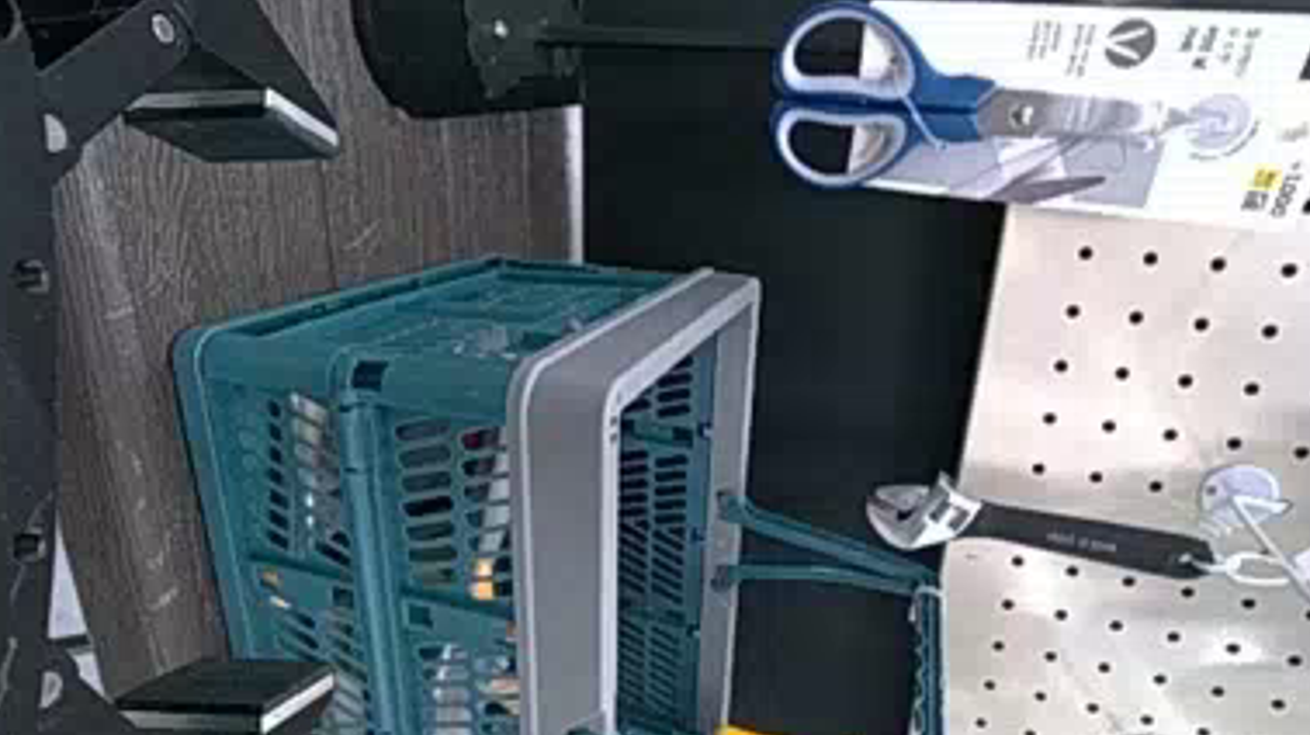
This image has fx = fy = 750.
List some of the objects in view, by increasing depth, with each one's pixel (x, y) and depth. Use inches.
blue-handled scissors: [913, 102]; 12.3 in
black-handled tool: [913, 518]; 14.2 in

